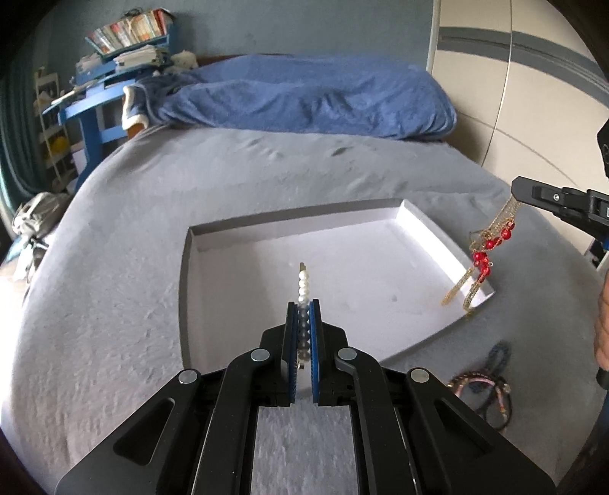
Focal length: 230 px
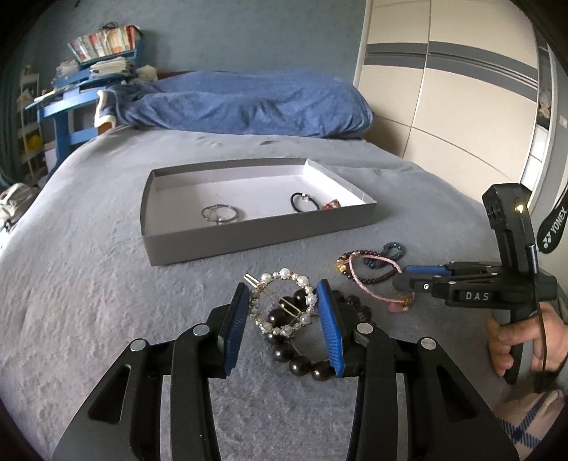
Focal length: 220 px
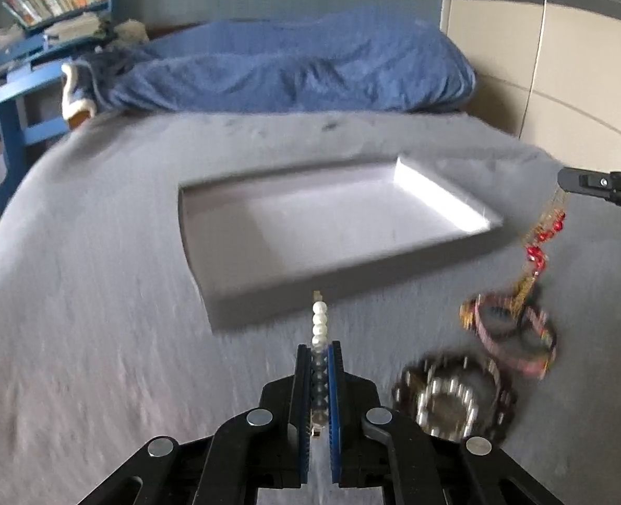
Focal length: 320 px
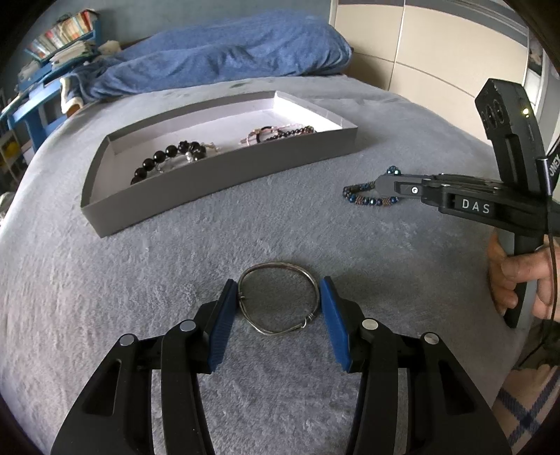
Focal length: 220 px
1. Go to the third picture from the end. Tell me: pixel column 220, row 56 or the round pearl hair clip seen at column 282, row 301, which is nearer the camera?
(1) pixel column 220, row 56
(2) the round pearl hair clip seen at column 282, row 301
(2)
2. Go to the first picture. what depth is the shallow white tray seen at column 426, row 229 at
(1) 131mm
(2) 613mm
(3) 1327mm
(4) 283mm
(4)
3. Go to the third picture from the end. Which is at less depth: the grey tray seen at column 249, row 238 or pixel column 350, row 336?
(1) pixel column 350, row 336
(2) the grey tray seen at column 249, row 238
(1)
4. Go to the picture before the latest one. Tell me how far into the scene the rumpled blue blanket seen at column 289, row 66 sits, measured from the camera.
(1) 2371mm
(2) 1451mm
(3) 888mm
(3)
